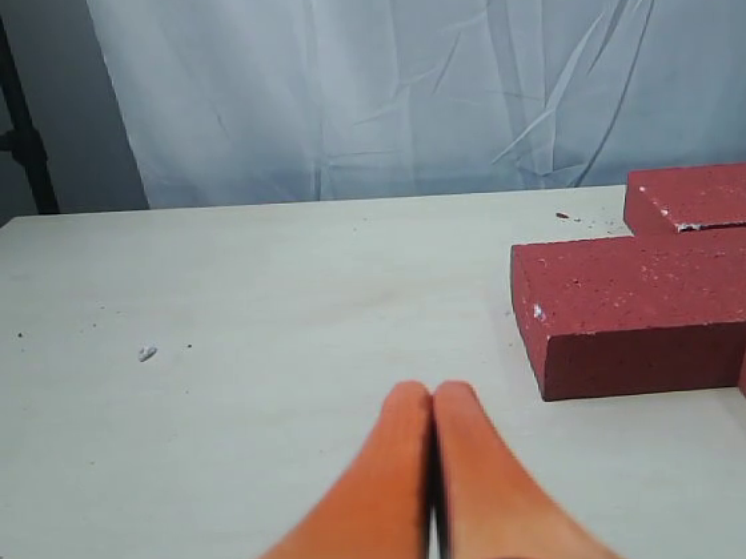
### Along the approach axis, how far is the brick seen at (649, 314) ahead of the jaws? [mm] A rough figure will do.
260

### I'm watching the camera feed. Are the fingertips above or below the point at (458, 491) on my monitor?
above

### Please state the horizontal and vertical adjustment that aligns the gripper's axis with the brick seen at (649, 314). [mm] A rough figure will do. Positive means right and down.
135, 99

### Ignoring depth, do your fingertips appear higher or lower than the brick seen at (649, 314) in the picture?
lower

